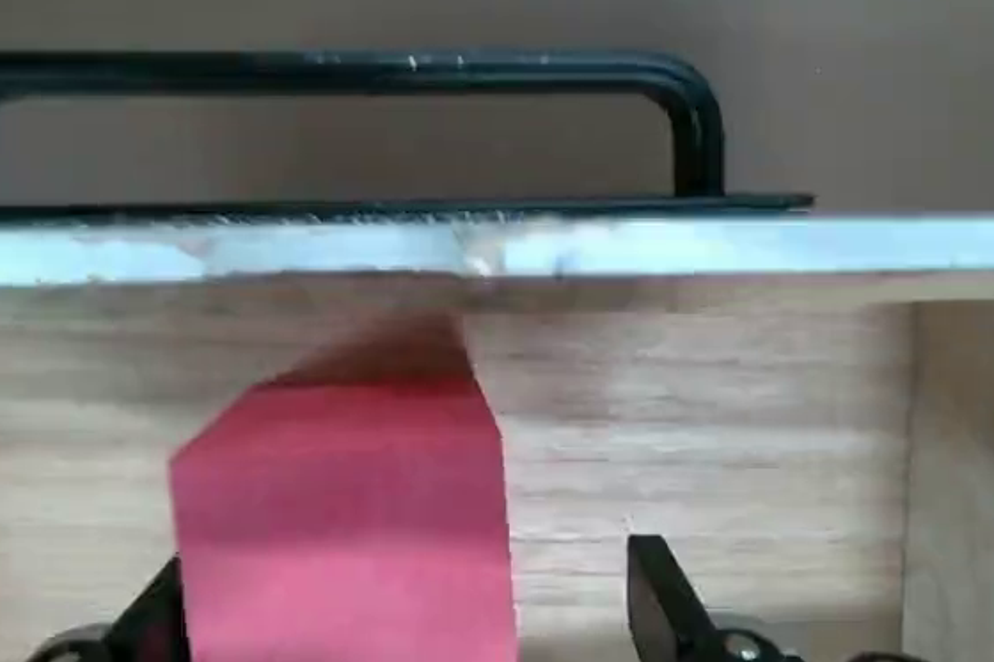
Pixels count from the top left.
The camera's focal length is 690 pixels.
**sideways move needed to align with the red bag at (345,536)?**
1.2 cm to the left

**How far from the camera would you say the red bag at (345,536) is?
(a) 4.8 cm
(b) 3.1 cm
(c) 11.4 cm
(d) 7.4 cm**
(c) 11.4 cm

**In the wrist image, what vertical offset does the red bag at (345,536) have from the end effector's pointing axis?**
2.0 cm up

